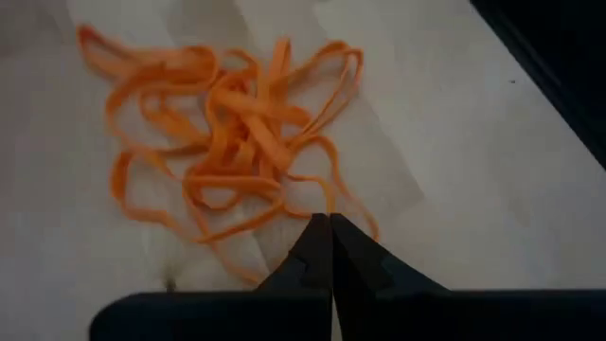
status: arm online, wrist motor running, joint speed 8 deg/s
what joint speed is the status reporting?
8 deg/s
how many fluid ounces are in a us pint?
there are 16 us fluid ounces in a us pint.
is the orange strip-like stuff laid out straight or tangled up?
it's tangled up in a loose, loopy pile.
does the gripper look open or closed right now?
it looks closed
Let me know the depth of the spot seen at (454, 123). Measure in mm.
177
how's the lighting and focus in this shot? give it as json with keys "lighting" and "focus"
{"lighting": "dim", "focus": "blurry"}
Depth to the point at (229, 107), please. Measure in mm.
142
